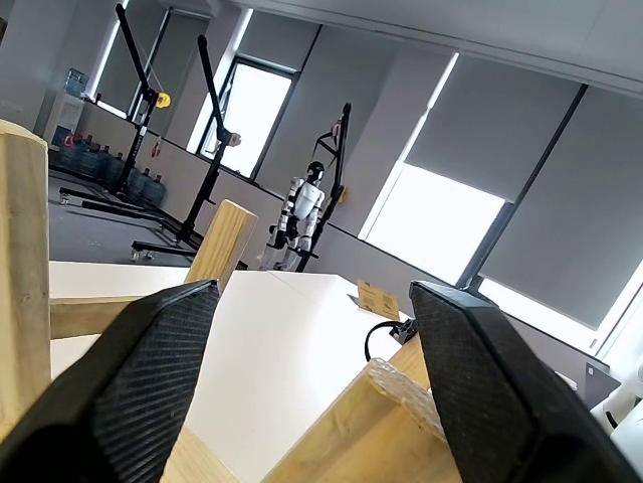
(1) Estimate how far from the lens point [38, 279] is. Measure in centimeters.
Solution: Approximately 13.1cm
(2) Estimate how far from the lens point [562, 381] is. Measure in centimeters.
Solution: Approximately 5.4cm
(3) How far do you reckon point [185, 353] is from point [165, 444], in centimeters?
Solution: Approximately 2.0cm
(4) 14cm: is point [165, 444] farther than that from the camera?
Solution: No
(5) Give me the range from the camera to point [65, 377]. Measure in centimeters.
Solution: Approximately 5.2cm
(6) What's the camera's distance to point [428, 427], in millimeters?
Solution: Approximately 86mm
